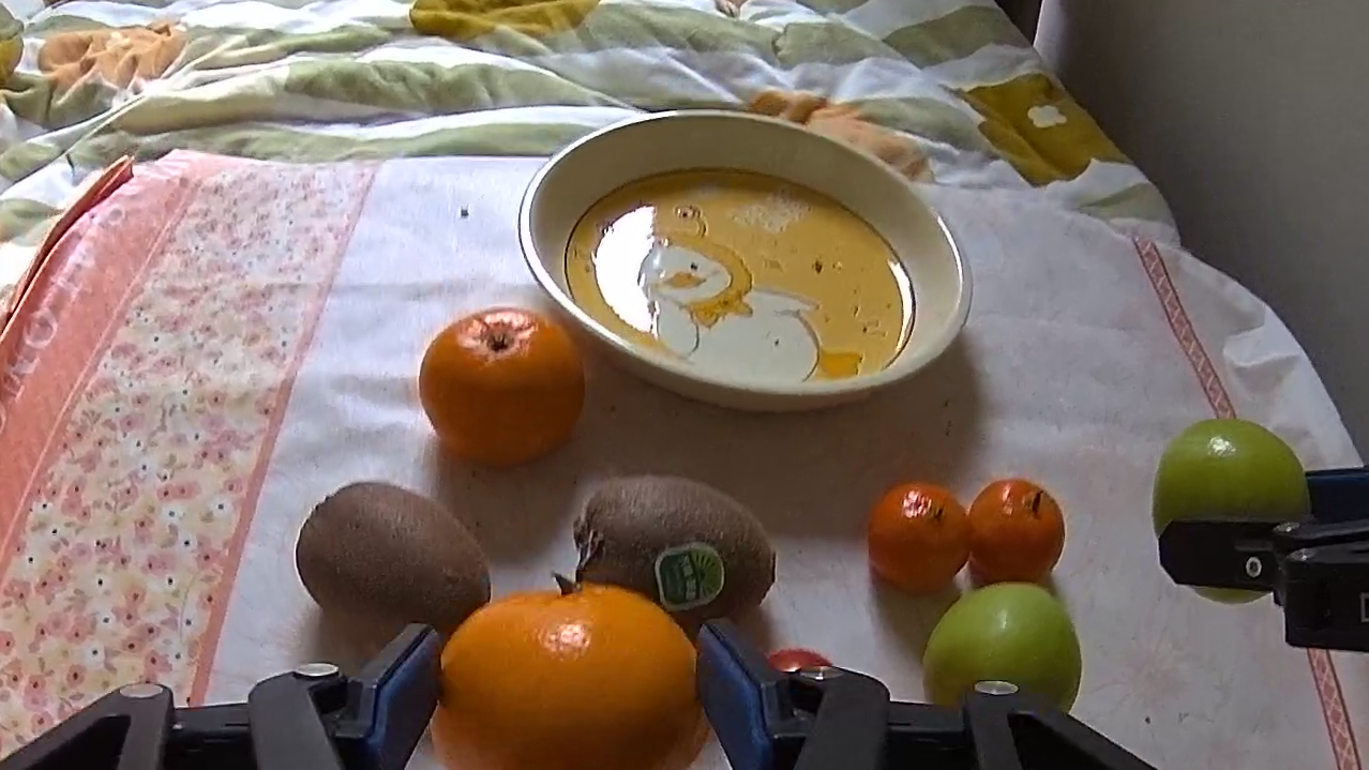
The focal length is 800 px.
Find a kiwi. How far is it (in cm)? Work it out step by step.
Location: (377, 549)
Edge pixels: (298, 532), (489, 580)
Apparent size = √((489 - 298)² + (580 - 532)²) = 197 px
True size ≈ 6.2 cm
Depth = focal length · true size / apparent size = 800 · 6.2 / 197 = 25.2 cm
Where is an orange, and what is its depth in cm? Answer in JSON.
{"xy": [568, 709], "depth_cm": 12.5}
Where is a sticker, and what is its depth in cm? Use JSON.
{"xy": [692, 569], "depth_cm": 22.9}
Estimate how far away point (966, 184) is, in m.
0.714
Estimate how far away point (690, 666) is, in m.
0.135
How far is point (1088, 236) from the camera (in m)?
0.395
